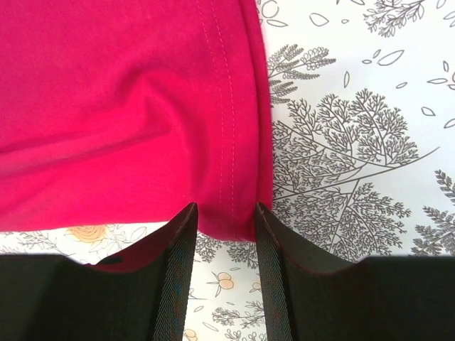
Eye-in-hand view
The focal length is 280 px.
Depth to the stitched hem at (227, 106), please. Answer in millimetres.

155 mm

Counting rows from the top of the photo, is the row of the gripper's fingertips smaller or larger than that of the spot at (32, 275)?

smaller

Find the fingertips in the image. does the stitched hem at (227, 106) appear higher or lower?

higher

